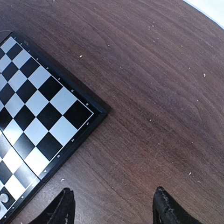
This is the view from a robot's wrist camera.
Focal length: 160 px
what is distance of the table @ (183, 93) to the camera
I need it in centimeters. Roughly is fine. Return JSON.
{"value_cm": 24}
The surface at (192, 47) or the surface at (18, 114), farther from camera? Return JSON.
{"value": "surface at (192, 47)"}
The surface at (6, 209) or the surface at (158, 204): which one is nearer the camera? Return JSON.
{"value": "surface at (158, 204)"}
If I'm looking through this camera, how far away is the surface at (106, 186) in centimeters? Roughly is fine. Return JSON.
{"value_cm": 22}
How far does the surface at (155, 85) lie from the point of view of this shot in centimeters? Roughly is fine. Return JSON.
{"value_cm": 25}
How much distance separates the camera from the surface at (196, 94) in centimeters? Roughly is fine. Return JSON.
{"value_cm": 24}
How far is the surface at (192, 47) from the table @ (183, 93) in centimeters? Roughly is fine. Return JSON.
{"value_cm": 10}
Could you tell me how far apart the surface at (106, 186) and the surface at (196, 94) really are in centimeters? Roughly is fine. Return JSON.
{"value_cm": 21}
